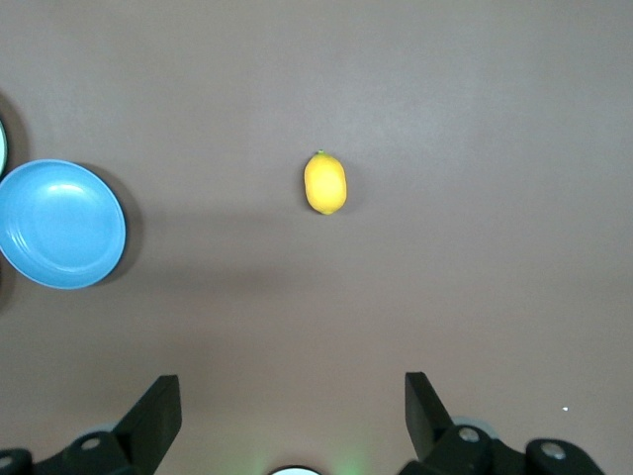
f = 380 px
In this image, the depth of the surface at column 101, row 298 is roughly twenty-four inches.
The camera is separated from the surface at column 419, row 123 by twenty-three inches.
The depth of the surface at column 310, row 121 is twenty-two inches.
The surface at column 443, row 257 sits twenty-four inches from the camera.
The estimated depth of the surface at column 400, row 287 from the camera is twenty-five inches.
